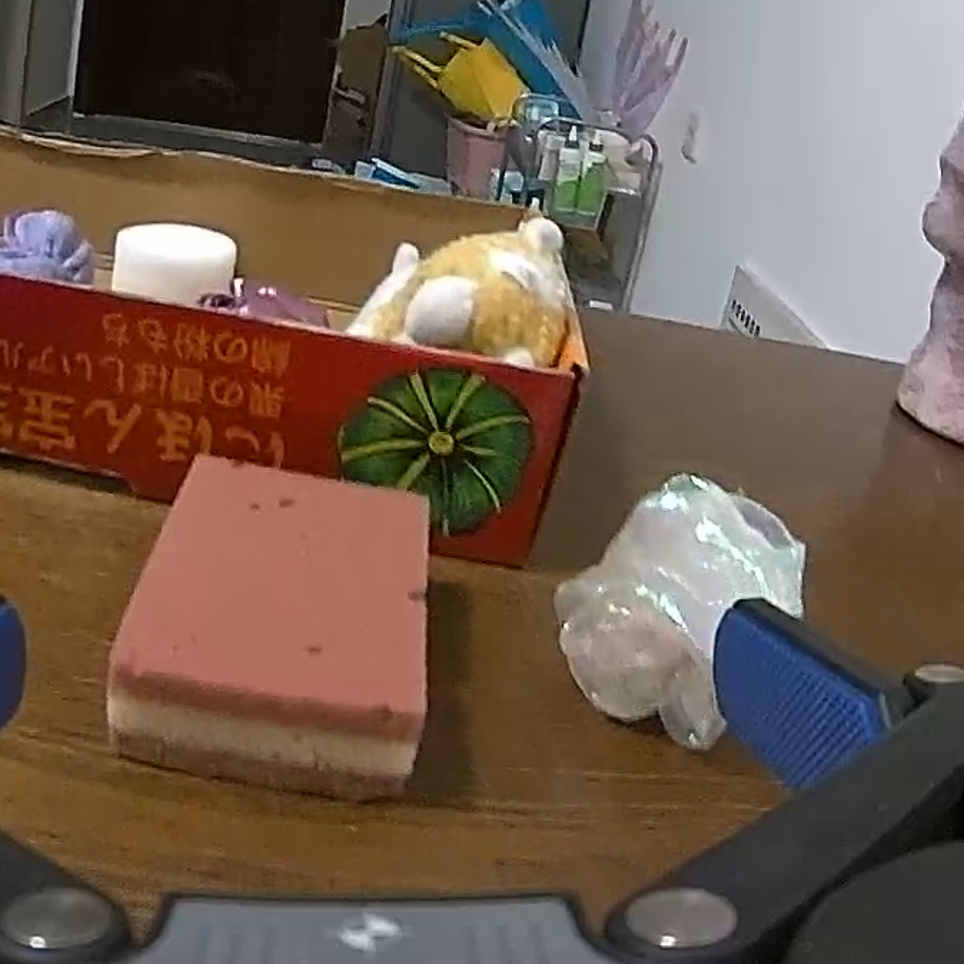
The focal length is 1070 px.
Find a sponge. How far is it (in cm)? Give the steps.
Location: (276, 625)
Endpoints: (129, 600), (427, 657)
Apparent span = √((427 - 129)² + (657 - 600)²) = 303 px
True span ≈ 7.1 cm
Distance from the camera = focal length · true span / apparent span = 1070 · 7.1 / 303 = 25.1 cm
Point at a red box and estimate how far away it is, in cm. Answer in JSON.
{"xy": [143, 352], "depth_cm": 32.4}
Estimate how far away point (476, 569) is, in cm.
34.1
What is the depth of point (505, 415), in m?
0.32
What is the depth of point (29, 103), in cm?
411.1
